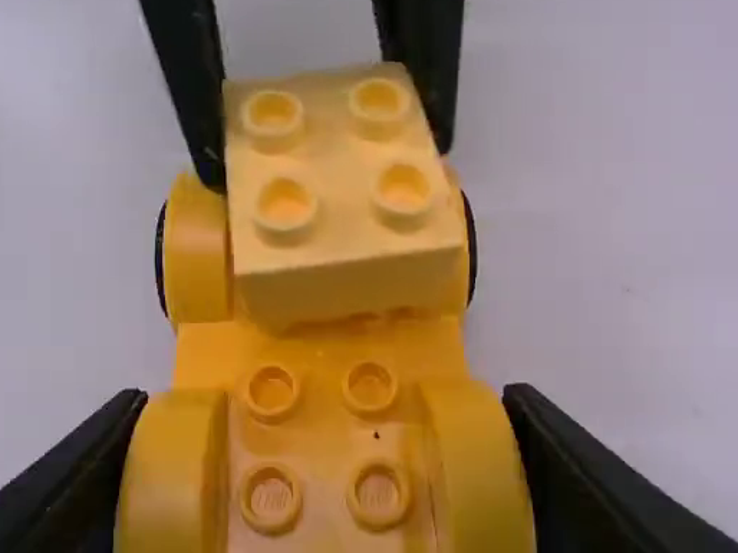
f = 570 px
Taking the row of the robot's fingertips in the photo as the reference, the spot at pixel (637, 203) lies above it.
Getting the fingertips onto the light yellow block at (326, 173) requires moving 0.001m left, 0.041m up and 0.011m forward.
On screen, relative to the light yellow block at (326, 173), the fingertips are lower.
